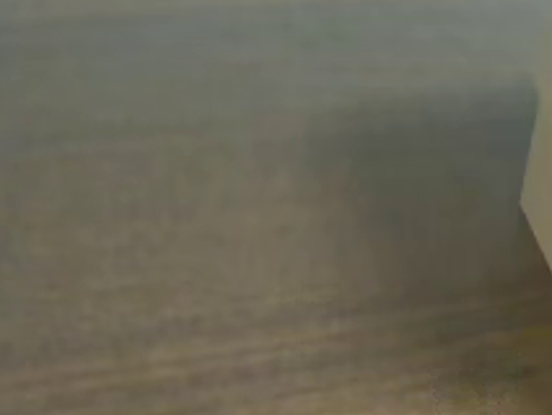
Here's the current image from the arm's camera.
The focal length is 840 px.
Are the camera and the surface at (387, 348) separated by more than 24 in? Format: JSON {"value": false}
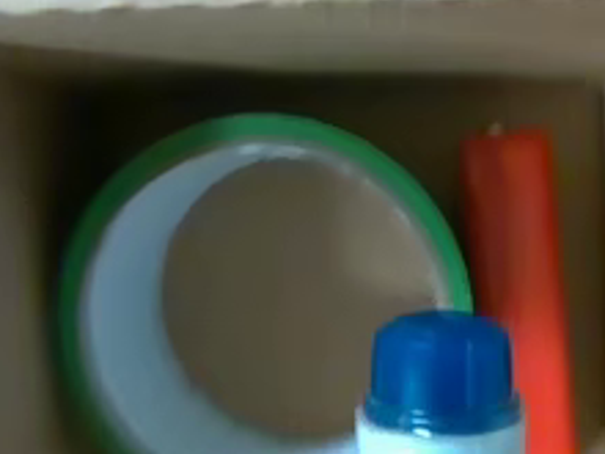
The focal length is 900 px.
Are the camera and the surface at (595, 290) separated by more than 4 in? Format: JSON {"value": true}
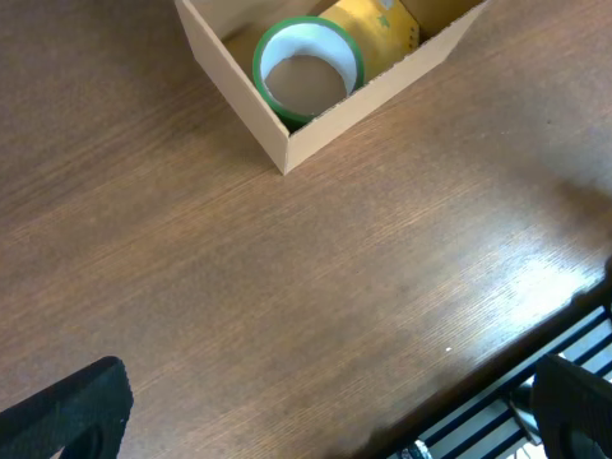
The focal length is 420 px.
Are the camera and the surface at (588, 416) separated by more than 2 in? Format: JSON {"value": true}
